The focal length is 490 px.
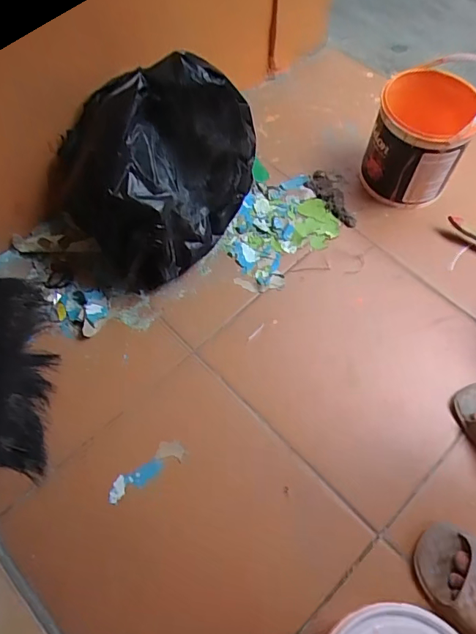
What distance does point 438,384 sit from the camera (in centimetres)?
81.1

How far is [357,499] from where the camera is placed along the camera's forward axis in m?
0.74

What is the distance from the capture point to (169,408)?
0.80 metres

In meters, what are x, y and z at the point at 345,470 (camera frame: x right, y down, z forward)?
(0.167, 0.239, 0.759)

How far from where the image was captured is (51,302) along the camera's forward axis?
2.893 feet

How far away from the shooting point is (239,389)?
32.14 inches

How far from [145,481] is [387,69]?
128.9cm

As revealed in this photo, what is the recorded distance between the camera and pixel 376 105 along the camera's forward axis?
120.5 centimetres

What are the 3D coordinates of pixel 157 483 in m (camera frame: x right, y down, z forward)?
(-0.123, 0.252, 0.738)

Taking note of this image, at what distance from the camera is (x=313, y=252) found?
933 mm

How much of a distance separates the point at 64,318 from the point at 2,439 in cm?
22.9

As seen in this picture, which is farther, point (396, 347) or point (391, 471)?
point (396, 347)

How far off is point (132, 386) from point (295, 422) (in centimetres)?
27.8

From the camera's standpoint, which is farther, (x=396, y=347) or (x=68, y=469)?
(x=396, y=347)

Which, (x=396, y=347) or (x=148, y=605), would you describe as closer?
(x=148, y=605)

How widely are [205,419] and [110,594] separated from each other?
0.28 meters

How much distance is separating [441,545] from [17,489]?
62.4 centimetres

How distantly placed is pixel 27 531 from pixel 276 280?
0.57m

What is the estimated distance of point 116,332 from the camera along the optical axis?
33.82 inches

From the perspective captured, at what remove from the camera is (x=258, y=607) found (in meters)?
0.73

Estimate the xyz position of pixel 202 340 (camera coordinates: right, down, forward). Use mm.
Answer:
(-62, 41, 847)
